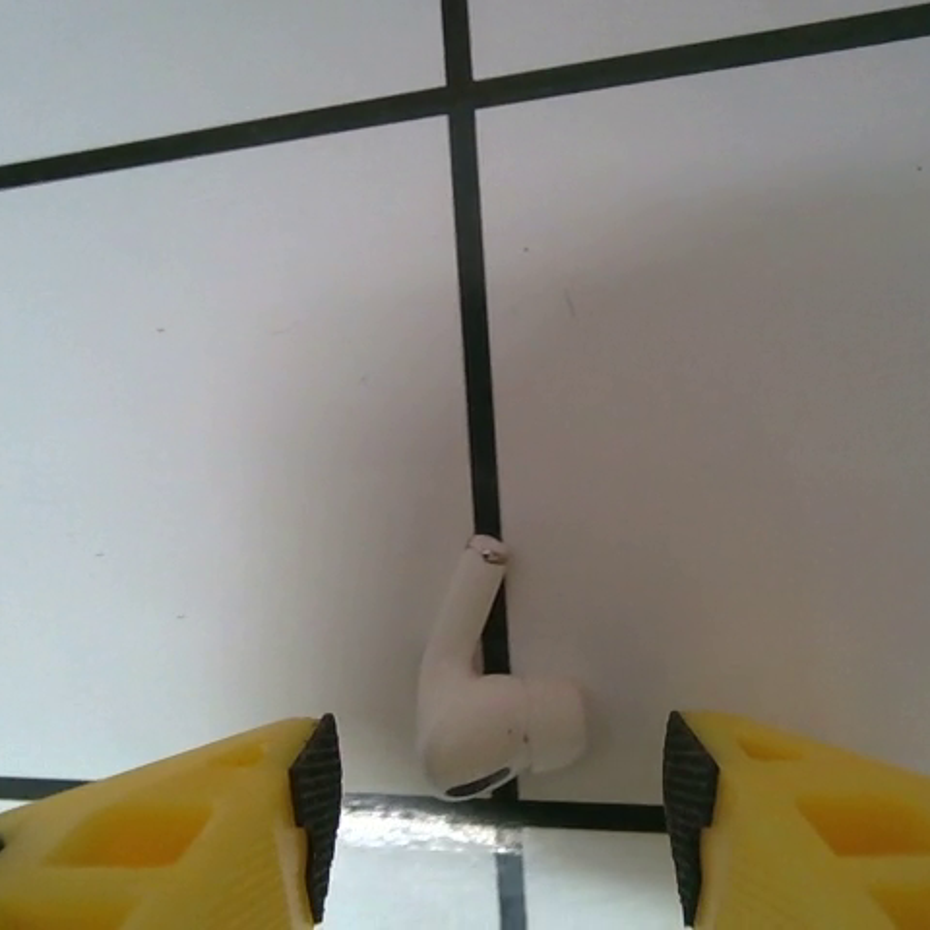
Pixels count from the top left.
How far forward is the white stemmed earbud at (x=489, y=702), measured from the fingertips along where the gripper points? Around 12 millimeters.
